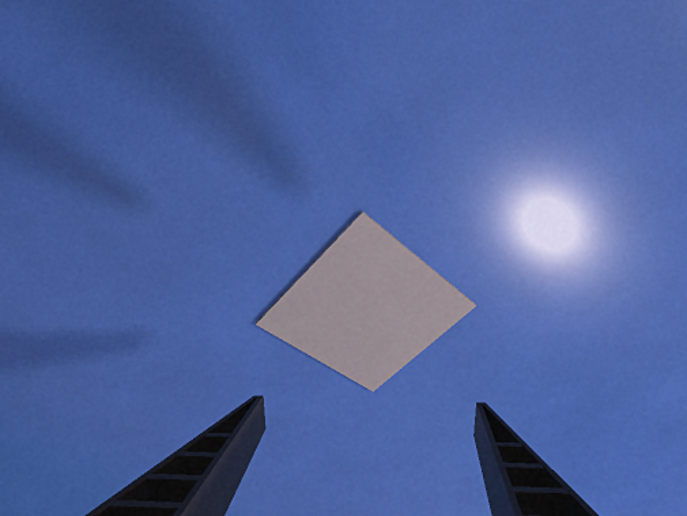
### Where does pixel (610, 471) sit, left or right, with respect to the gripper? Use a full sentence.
Pixel (610, 471) is positioned to the gripper's right.

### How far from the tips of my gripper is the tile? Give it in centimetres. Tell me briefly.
Distance from the fingertips to the tile: 9.1cm.

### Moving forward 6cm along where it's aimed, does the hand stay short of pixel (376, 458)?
Yes.

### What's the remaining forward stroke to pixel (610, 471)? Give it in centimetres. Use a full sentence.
Ignoring sideways offset, pixel (610, 471) is ahead of the fingertips along the approach axis by 17.8cm.

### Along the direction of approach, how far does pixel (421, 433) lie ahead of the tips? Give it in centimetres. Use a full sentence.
In the gripper's forward direction, the gap from the tips to pixel (421, 433) measures 13.3cm.

